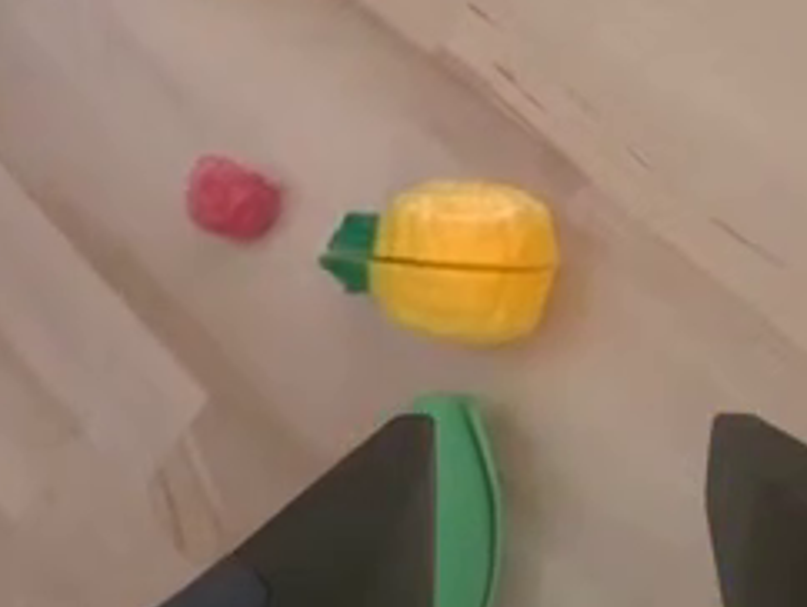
the yellow pepper grasp width: 4.4 cm.
camera-to-yellow pepper distance: 30.2 cm.
